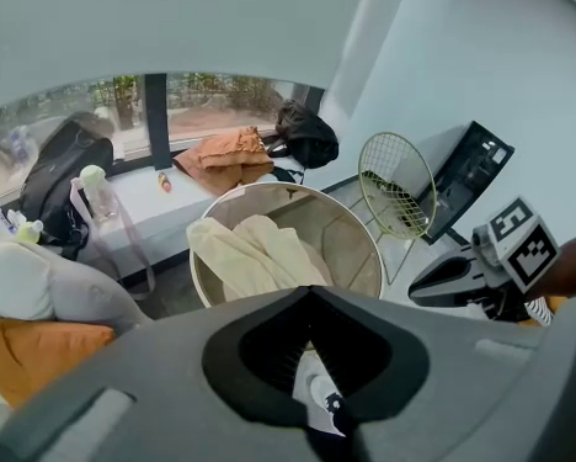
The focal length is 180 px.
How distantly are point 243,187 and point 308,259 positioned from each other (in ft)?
1.205

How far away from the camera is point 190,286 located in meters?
0.863

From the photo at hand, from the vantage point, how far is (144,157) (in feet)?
2.186

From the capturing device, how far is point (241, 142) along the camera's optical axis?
76.6 cm

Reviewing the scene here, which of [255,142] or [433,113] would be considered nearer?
[255,142]

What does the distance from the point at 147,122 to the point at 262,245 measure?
0.624 meters

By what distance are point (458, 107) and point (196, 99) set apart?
6.994ft

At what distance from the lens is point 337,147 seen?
94.7cm

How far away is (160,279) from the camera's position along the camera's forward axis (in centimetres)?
82.9

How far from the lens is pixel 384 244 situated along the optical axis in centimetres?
135.7

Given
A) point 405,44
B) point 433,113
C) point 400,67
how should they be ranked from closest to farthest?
point 405,44 < point 400,67 < point 433,113

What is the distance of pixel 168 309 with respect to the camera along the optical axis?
0.778 m

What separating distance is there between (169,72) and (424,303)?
2.804ft

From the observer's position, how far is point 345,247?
0.775m

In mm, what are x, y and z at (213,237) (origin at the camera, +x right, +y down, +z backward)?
(-186, 18, -463)

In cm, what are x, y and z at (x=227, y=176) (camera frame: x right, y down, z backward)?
(-25.4, -21.6, -73.4)

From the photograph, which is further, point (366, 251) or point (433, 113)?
point (433, 113)

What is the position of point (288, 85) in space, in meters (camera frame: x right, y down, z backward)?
(-0.021, -0.993, -1.047)

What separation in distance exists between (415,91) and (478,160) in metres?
0.932

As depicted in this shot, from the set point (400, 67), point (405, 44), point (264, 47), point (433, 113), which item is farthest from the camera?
point (433, 113)

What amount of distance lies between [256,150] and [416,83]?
1.678 m

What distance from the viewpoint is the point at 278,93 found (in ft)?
3.487
